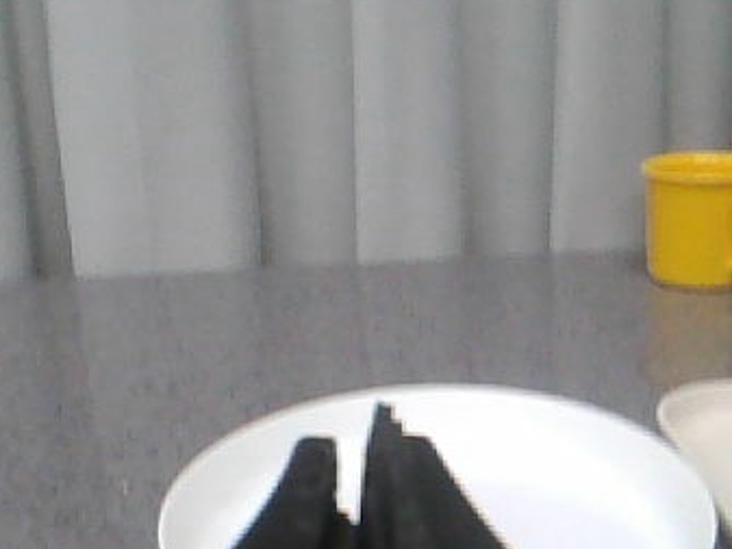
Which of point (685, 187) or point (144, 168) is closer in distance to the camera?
point (685, 187)

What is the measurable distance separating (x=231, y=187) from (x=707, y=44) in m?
0.331

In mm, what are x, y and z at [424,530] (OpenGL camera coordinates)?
(5, -23, -94)

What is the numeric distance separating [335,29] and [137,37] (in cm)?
12.8

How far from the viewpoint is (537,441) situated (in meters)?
0.424

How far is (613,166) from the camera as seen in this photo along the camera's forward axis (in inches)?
28.41

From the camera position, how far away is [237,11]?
694 millimetres

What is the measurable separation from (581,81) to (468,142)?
8.5 cm

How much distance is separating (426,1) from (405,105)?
69 mm

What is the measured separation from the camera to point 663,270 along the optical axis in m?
0.652

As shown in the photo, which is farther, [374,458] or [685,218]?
[685,218]

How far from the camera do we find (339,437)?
434 millimetres

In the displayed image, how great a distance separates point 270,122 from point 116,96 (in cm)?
10.3

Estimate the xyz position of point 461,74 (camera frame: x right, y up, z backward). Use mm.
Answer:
(64, 134, -715)

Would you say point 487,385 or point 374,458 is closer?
point 374,458

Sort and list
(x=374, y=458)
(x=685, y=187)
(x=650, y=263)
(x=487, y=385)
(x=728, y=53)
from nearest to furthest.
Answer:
(x=374, y=458)
(x=487, y=385)
(x=685, y=187)
(x=650, y=263)
(x=728, y=53)

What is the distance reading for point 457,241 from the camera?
2.428 feet

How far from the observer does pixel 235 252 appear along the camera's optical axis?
73.3 centimetres

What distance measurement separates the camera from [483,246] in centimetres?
74.8

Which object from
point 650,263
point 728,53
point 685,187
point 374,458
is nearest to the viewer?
point 374,458

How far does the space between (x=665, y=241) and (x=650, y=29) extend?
15.2 cm

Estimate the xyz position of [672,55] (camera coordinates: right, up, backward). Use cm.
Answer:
(20.4, 14.6, -70.9)

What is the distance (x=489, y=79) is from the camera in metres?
0.717
